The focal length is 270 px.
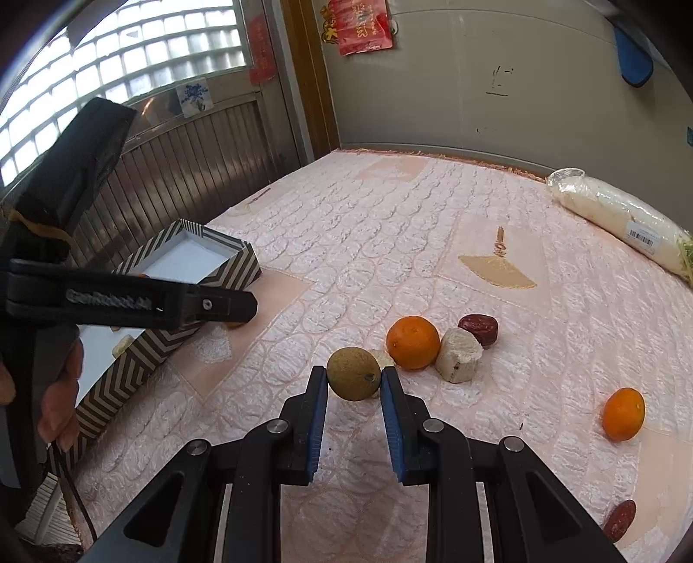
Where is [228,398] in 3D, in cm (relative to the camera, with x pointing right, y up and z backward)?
(-8.2, -6.2, -16.3)

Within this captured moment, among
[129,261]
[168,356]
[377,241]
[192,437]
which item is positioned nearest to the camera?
[192,437]

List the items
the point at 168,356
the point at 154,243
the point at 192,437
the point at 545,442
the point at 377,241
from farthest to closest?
the point at 154,243 > the point at 377,241 > the point at 168,356 > the point at 192,437 > the point at 545,442

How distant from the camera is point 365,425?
0.140 metres

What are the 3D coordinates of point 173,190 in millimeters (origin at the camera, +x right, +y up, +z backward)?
(-363, 244, -429)

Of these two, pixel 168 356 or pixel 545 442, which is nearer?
pixel 545 442

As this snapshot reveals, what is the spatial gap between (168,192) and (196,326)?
40.5 centimetres

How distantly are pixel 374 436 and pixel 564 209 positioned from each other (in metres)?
0.398

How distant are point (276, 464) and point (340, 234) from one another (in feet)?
0.834

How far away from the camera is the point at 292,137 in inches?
24.80

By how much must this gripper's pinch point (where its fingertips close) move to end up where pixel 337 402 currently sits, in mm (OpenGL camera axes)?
(-8, -20, -23)

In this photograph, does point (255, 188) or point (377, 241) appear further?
point (255, 188)

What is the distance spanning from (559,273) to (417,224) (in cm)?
16.3

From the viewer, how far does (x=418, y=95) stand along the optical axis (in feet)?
1.630

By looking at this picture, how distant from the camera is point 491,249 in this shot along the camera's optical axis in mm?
233

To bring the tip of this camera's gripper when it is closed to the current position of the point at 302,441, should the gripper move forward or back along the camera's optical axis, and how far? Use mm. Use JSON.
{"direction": "back", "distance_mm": 52}

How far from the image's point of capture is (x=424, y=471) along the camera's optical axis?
63 millimetres

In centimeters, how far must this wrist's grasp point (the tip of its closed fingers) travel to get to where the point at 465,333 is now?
7.9

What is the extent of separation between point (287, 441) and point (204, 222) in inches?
23.29

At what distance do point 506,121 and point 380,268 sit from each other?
55.8 cm

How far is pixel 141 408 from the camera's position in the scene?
0.161 metres

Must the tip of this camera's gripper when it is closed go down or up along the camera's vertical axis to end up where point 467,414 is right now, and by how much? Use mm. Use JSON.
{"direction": "down", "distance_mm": 25}

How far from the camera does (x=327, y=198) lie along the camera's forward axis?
360mm

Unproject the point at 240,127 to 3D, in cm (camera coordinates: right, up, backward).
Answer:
(-25.7, 42.9, -49.4)

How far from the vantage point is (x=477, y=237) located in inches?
9.88

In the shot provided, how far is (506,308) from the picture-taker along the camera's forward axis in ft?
0.596

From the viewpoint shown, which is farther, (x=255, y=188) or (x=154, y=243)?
(x=255, y=188)
